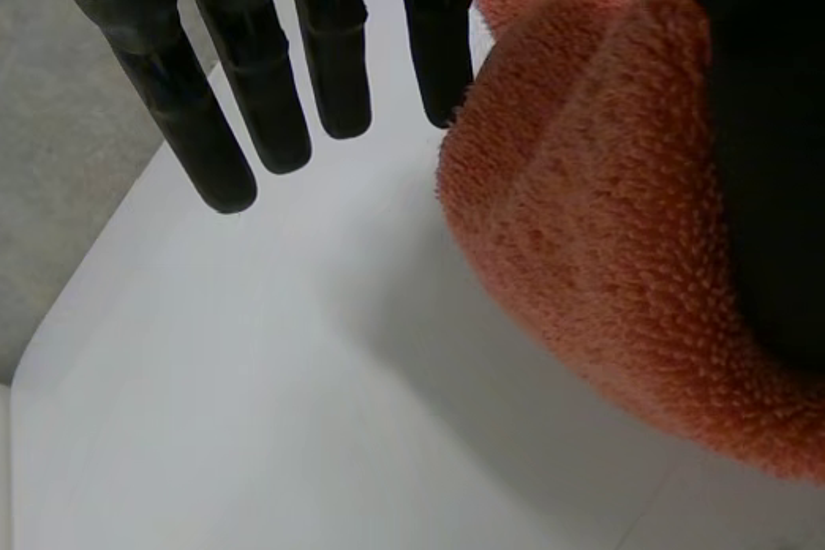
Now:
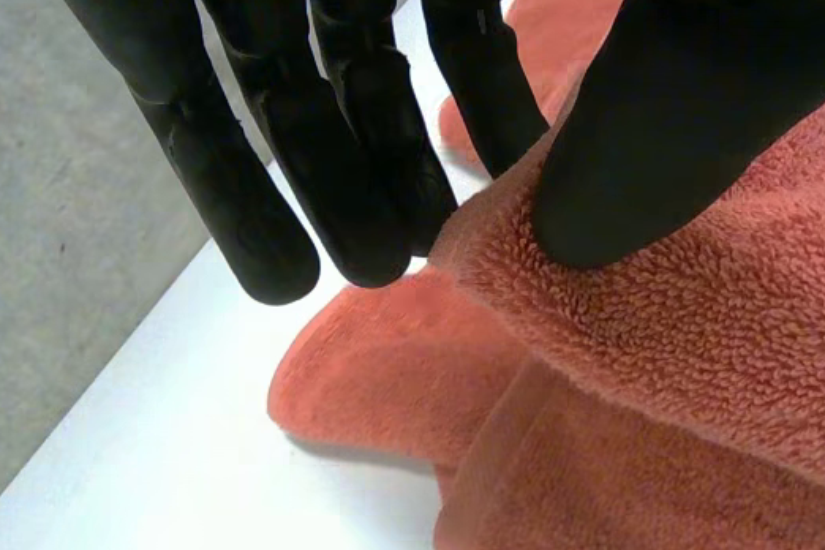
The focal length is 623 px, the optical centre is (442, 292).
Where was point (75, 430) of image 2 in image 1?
[156, 178]
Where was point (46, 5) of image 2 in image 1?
out of view
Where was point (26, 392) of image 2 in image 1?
[101, 139]
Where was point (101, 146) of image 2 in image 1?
out of view
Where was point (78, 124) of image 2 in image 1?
out of view
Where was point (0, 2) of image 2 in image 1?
out of view
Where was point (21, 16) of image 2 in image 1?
out of view
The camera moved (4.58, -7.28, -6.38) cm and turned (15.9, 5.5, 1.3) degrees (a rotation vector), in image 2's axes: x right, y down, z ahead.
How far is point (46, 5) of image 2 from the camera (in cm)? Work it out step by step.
Same point in image 1: out of view, so can't triangulate
Estimated depth: about 55.1 cm
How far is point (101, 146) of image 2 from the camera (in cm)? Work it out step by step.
Same point in image 1: out of view, so can't triangulate
Estimated depth: about 59.3 cm
